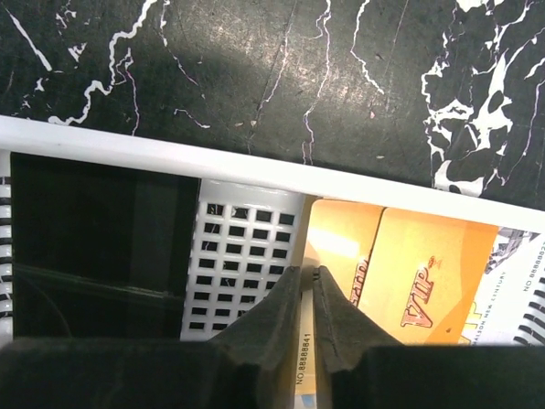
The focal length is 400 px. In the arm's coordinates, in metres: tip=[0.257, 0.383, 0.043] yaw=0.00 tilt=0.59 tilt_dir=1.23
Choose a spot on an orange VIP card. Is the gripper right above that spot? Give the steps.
Orange VIP card: at (432, 249)
Where the gripper would land: (305, 274)
Offset right in the image ≈ 0.052 m
Offset up in the image ≈ 0.005 m
Image right, in the arm's axes = (cos(yaw), sin(yaw)) = (cos(0.00), sin(0.00)) = (1.000, 0.000)
Image up, in the arm's axes = (-sin(yaw), cos(yaw)) = (0.000, 1.000)
Move = offset right · image right + offset up · image up = 0.052 · (1.000, 0.000) + 0.005 · (0.000, 1.000) = (0.052, 0.005) m
Target = tip + move = (0.257, 0.383) + (0.052, 0.005) = (0.309, 0.388) m
Length of the move = √(0.052² + 0.005²) = 0.052 m
Lined up (within 0.02 m)? 0.052 ≥ 0.02, so no
